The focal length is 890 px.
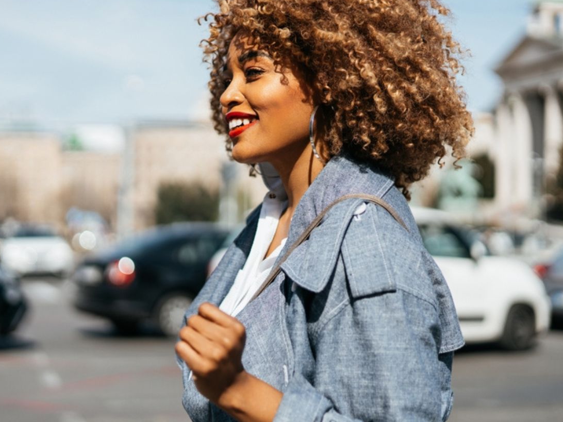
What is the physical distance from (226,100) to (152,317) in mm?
10885

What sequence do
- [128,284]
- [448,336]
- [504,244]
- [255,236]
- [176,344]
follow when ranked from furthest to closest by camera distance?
[504,244] > [128,284] > [255,236] > [448,336] > [176,344]

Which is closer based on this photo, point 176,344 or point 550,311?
point 176,344

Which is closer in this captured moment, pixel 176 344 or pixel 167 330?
pixel 176 344

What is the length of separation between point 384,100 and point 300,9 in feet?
0.84

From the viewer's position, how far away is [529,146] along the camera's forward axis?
77616 mm

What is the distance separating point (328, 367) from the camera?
4.74 feet

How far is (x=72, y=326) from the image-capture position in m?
14.1

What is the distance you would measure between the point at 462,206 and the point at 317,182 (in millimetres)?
28463

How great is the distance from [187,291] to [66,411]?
5499 mm

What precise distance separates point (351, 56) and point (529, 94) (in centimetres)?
7793

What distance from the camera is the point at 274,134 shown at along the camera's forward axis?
5.89ft

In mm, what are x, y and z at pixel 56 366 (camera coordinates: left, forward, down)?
(2468, 9795, 1705)

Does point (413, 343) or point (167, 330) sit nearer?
point (413, 343)

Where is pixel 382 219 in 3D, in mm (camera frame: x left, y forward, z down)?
(-174, 1536, 15)

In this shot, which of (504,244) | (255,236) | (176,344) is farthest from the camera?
(504,244)

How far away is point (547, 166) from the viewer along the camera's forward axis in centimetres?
6719

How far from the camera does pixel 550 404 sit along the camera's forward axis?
7.80m

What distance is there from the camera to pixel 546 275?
47.0 ft

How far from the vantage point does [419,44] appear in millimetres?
1769

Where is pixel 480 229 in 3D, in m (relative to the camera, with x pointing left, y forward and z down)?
(-8.90, 39.97, 0.80)

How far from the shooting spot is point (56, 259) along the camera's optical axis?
26590 mm

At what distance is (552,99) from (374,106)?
244 ft
